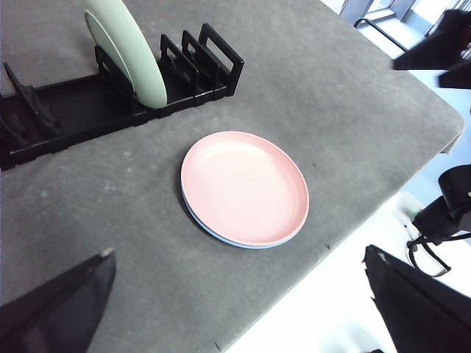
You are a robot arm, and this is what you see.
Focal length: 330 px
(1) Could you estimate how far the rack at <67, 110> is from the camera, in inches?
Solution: 20 in
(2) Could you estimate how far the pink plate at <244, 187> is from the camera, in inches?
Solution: 21 in
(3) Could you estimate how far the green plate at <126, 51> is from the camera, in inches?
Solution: 16 in
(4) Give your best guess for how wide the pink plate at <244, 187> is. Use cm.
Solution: 20 cm
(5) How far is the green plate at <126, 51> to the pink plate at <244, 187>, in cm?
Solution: 25 cm
